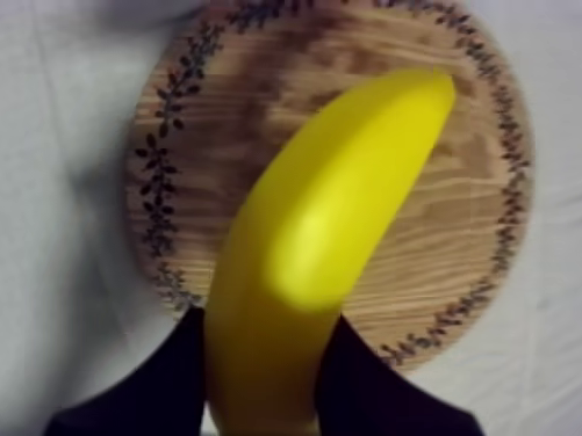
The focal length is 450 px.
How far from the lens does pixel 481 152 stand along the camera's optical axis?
322 mm

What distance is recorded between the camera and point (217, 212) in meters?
0.285

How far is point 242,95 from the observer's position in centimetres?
27.6

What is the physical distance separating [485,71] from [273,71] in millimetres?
162

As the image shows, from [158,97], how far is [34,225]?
0.117 metres

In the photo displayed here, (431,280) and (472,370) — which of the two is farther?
(472,370)

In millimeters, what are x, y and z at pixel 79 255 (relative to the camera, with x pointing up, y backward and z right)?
(-25, -272, -138)

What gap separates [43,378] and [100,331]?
0.065m

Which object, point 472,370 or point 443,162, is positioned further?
point 472,370

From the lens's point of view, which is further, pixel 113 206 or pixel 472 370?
pixel 472 370

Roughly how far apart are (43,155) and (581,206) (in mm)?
448

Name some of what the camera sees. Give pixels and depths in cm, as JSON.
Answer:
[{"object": "wooden board", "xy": [213, 151], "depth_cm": 27.7}]

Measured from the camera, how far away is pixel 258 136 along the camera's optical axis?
0.933ft

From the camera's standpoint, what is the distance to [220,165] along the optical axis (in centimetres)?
28.1

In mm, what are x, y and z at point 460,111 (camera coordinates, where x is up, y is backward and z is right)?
(79, -313, 126)

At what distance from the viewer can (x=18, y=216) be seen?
257 mm

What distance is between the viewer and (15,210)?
256 millimetres

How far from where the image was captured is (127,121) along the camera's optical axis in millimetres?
263
